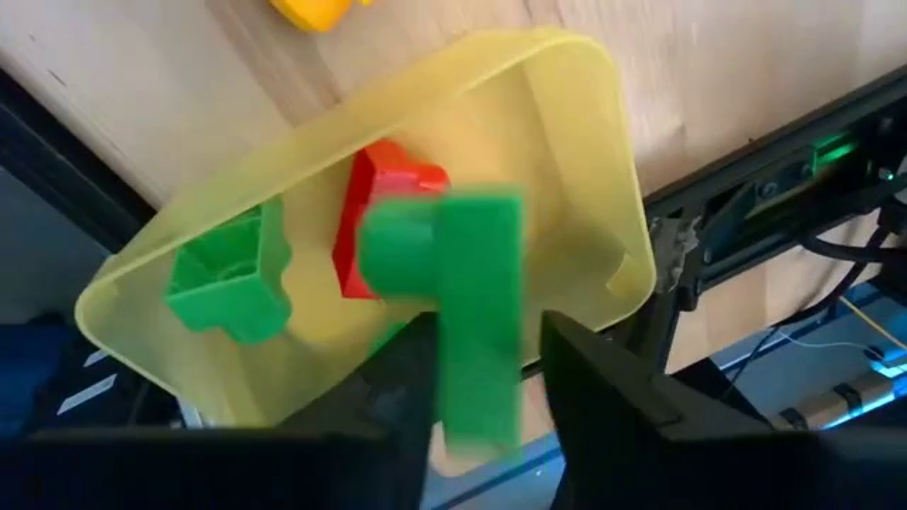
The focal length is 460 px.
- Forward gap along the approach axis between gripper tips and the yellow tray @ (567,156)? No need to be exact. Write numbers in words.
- twelve centimetres
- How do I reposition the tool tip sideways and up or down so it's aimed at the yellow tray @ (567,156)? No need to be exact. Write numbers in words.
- right four centimetres, up two centimetres
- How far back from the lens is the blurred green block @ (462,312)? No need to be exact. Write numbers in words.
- ten centimetres
